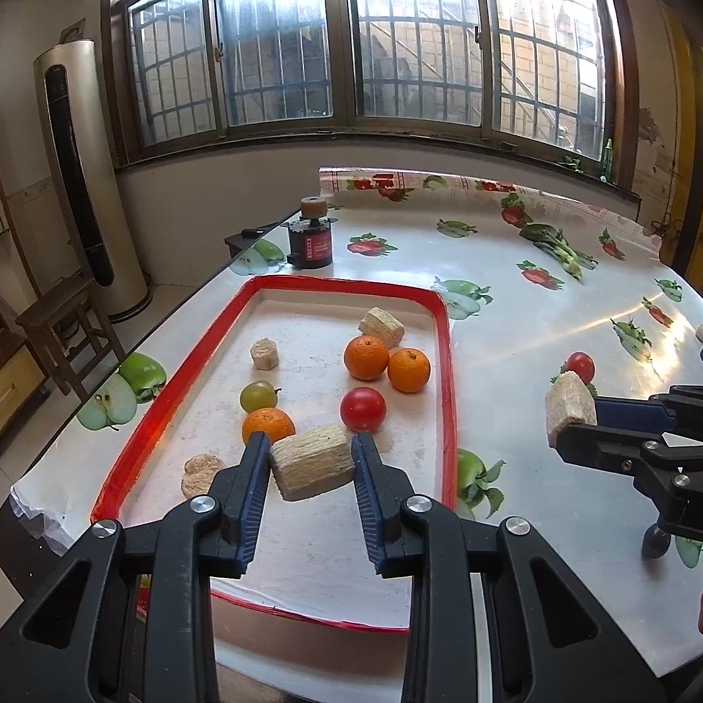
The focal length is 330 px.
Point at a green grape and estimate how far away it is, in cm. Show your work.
Position in the image: (258, 393)
Opposite edges: (239, 400), (277, 391)
Span in pixels = sqrt((277 - 239)^2 + (400 - 391)^2) = 39 px
Real span ≈ 2.9 cm
Distance from the camera = focal length * real span / span in pixels = 330 * 2.9 / 39 = 24.5 cm
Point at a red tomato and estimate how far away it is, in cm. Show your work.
Position in the image: (363, 406)
Opposite edges: (340, 409), (386, 409)
Span in pixels = 386 - 340 = 46 px
Real span ≈ 3.2 cm
Distance from the camera = focal length * real span / span in pixels = 330 * 3.2 / 46 = 23.0 cm
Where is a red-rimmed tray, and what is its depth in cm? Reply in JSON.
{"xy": [312, 569], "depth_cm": 16.1}
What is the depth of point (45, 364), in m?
1.24
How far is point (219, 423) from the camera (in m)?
0.25
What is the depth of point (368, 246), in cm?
48.5
